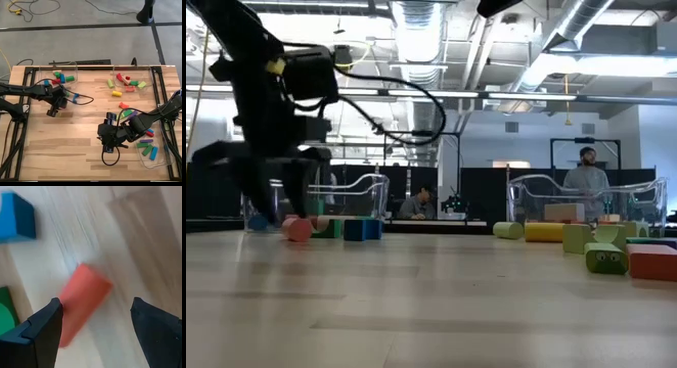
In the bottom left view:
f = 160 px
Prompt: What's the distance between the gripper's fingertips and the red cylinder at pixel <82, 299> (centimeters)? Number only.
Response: 1.1

